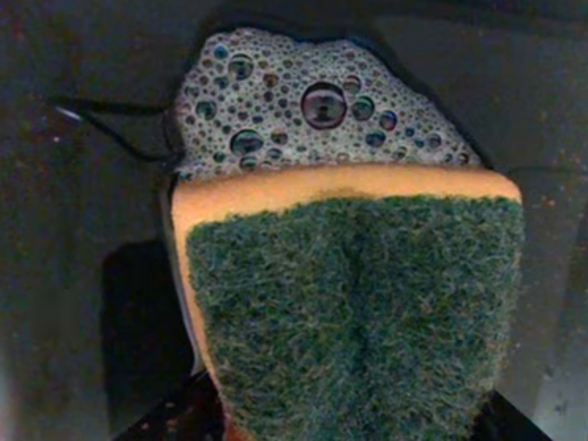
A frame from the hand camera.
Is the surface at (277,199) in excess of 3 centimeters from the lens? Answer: Yep
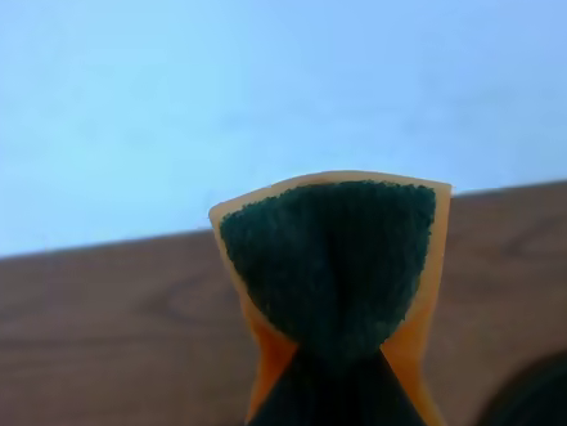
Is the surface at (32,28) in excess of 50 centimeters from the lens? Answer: Nope
